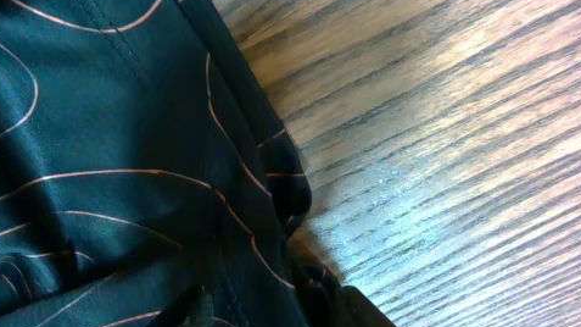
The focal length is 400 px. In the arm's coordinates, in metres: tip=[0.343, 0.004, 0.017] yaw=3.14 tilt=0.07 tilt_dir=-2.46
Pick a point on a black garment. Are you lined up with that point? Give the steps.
Black garment: pixel (96, 188)
Spot straight below the gripper: (266, 260)
Offset right in the picture: about -0.046 m
Offset up in the picture: about 0.021 m
Picture right, in the arm's axes = (cos(yaw), sin(yaw)) = (cos(3.14), sin(3.14)) = (-1.000, 0.002)
Picture up, in the arm's axes = (-sin(yaw), cos(yaw)) = (-0.002, -1.000)
Move = offset right * picture right + offset up * picture up = -0.046 * (-1.000, 0.002) + 0.021 * (-0.002, -1.000) = (0.046, -0.021) m
Goal = tip + move = (0.343, 0.004) + (0.046, -0.021) = (0.389, -0.017) m
Length of the move = sqrt(0.046^2 + (-0.021)^2) = 0.051 m
Lined up (within 0.02 m)? 0.051 >= 0.02, so no
